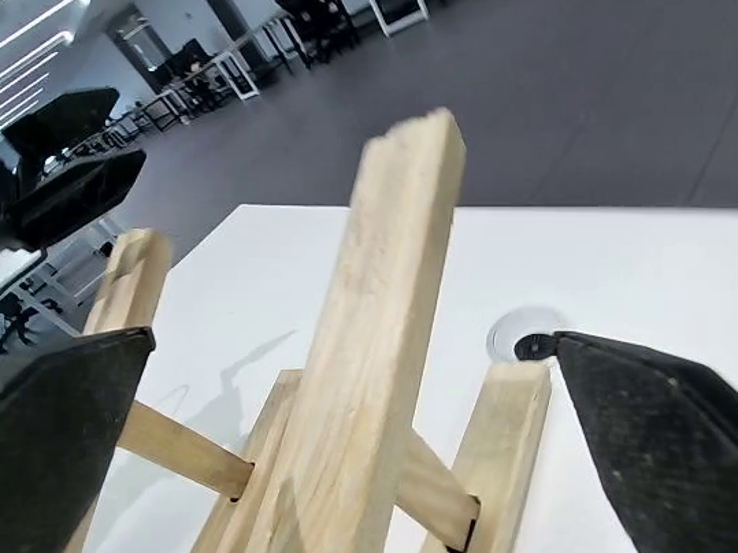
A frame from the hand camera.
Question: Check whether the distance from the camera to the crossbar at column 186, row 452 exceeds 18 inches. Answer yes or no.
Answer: No

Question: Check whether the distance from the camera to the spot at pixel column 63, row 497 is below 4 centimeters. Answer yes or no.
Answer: No

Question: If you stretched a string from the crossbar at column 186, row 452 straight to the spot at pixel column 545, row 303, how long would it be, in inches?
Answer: About 10.4 inches apart.

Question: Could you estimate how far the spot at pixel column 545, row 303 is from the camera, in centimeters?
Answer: It's 31.5 centimeters away.

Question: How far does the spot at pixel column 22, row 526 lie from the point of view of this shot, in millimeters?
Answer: 56 millimeters or so.

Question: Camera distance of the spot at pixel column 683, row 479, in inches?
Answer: 2.4 inches from the camera.

